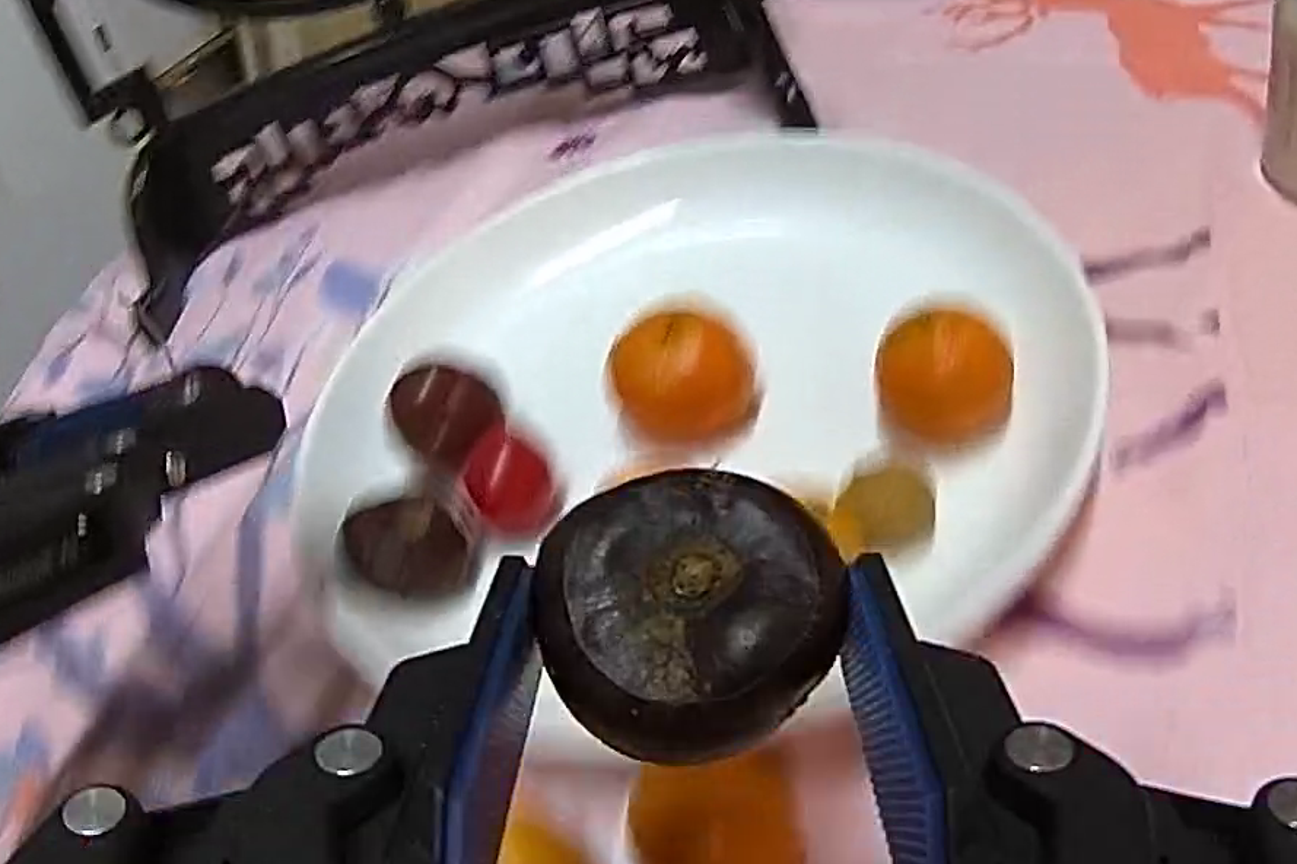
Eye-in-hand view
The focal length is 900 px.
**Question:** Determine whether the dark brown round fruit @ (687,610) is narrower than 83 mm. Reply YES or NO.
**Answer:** YES

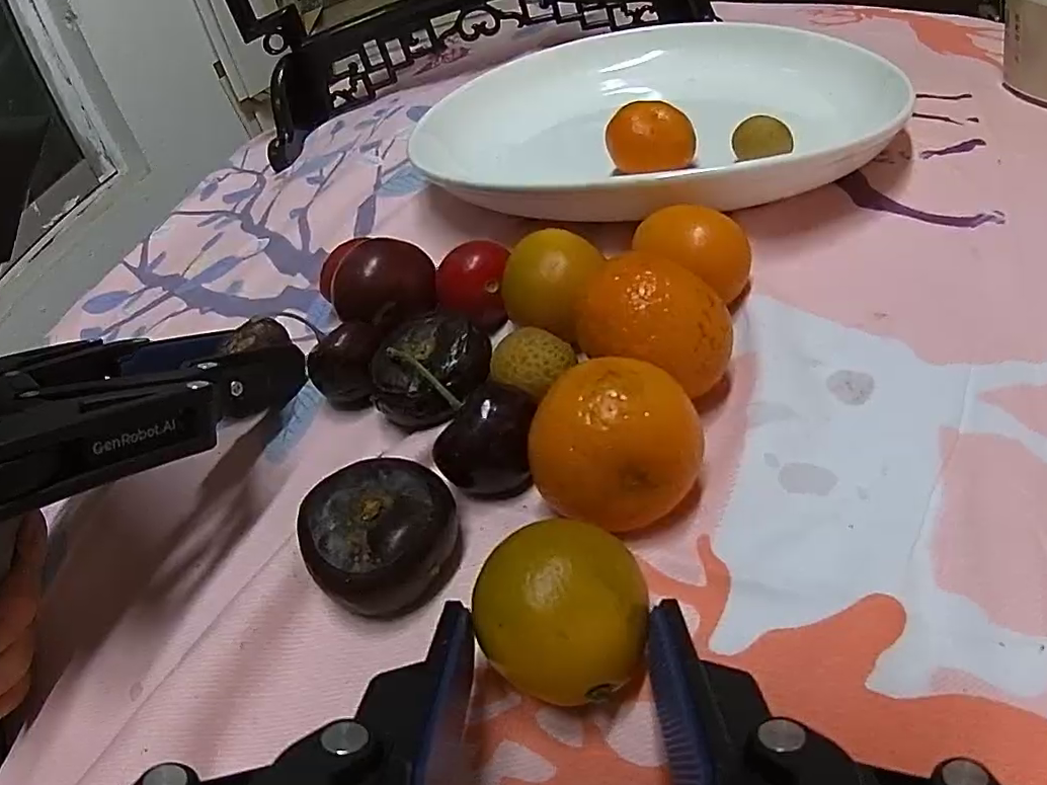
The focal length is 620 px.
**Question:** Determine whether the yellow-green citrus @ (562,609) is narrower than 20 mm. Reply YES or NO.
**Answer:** NO

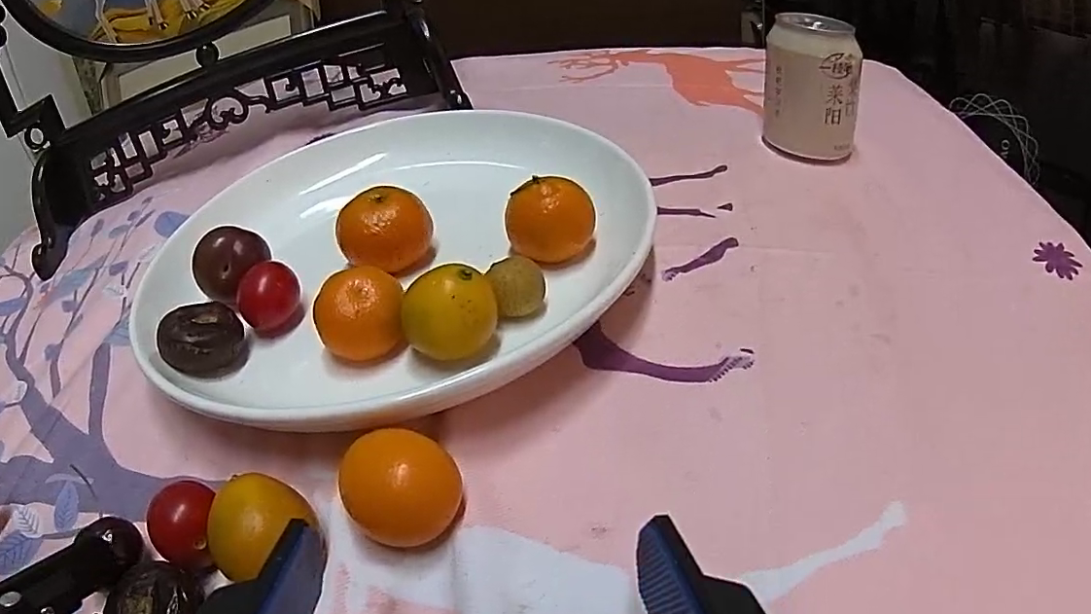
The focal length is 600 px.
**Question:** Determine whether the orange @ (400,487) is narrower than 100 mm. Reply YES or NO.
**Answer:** YES

